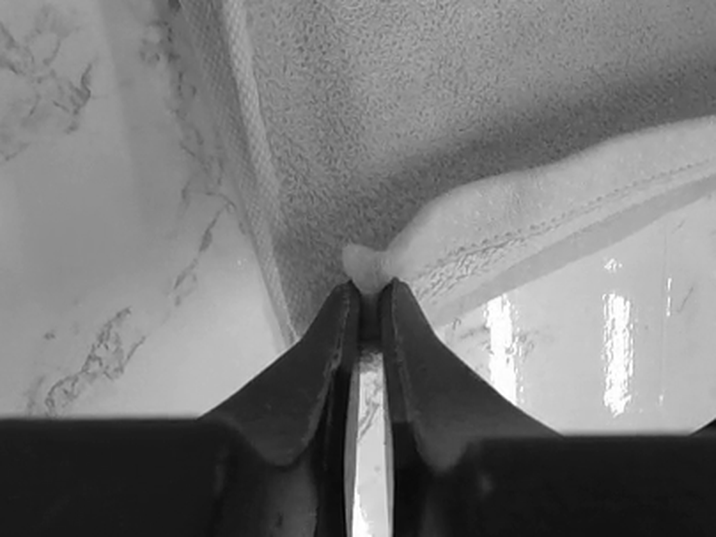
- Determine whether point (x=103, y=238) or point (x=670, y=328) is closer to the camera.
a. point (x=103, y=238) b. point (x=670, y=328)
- a
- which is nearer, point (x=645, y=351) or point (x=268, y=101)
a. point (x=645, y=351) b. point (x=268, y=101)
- b
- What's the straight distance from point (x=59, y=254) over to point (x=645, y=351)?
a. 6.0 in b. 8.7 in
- b
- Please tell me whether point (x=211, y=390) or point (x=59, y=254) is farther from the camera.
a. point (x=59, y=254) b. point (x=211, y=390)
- b
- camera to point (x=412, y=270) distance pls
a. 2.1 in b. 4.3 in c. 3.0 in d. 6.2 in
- d
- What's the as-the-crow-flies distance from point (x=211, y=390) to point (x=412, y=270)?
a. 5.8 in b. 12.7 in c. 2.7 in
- c
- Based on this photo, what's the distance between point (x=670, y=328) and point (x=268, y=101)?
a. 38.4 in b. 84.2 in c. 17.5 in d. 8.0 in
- d
